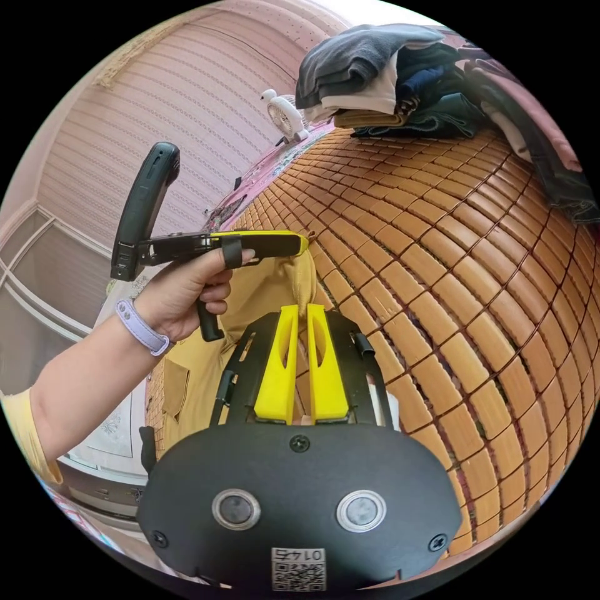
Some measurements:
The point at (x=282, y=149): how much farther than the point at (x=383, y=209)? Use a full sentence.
Taking the point at (x=383, y=209) as the reference, the point at (x=282, y=149) is farther away by 51.0cm.
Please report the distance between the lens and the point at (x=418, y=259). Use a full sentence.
The image puts the point at (x=418, y=259) at a depth of 11.8cm.
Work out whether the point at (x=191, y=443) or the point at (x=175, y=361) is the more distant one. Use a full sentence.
Between the point at (x=175, y=361) and the point at (x=191, y=443), the one that lies farther from the camera is the point at (x=175, y=361).
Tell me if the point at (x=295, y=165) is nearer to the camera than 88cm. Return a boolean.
true
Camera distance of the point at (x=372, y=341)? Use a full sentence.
The point at (x=372, y=341) lies at roughly 12.2cm from the camera.
